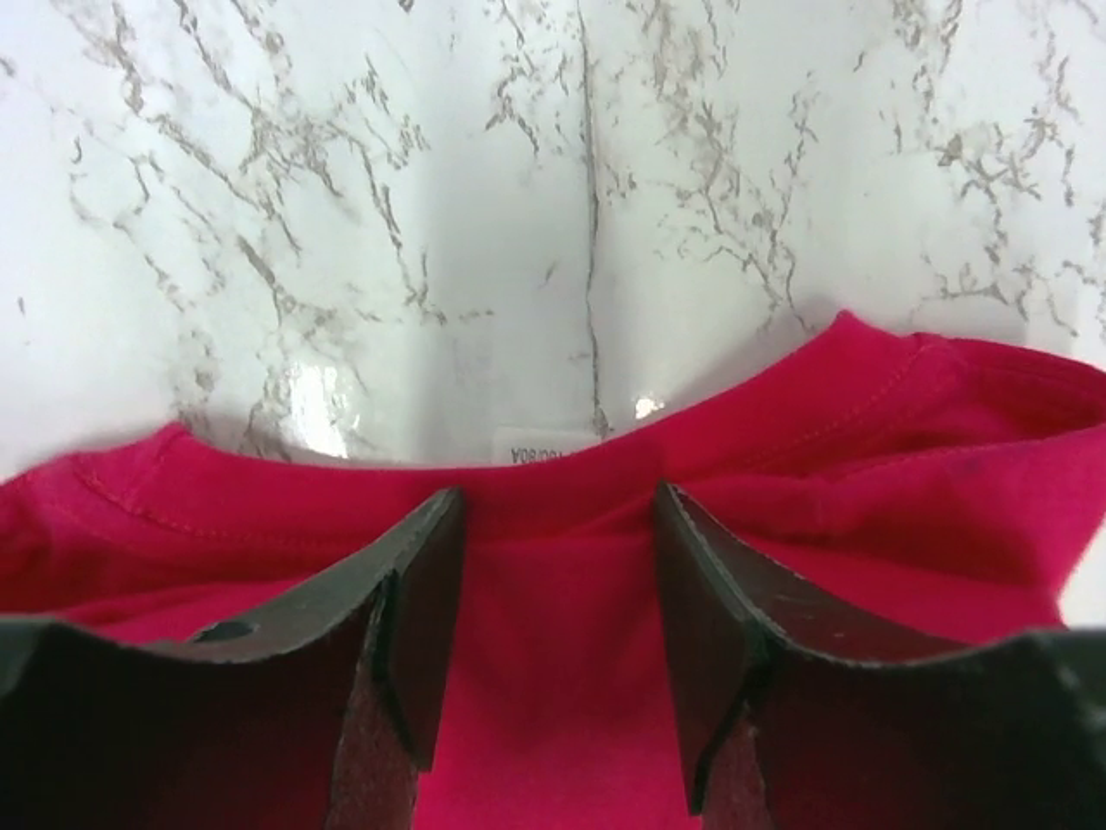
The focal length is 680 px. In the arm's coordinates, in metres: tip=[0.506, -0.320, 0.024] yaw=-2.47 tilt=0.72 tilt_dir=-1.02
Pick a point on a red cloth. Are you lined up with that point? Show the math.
Red cloth: at (920, 471)
Spot straight below the gripper: (555, 502)
Gap right in the picture ≈ 0.071 m
Gap up in the picture ≈ 0.010 m
Picture right, in the arm's axes = (cos(yaw), sin(yaw)) = (cos(-2.47), sin(-2.47)) = (-0.783, -0.622)
Picture up, in the arm's axes = (-sin(yaw), cos(yaw)) = (0.622, -0.783)
Move = gap right × picture right + gap up × picture up = 0.071 × (-0.783, -0.622) + 0.010 × (0.622, -0.783) = (-0.049, -0.052) m
New position = tip + move = (0.506, -0.320) + (-0.049, -0.052) = (0.457, -0.372) m
Distance to move = √((-0.049)² + (-0.052)²) = 0.071 m
Lined up (within 0.02 m)? 0.071 ≥ 0.02, so no
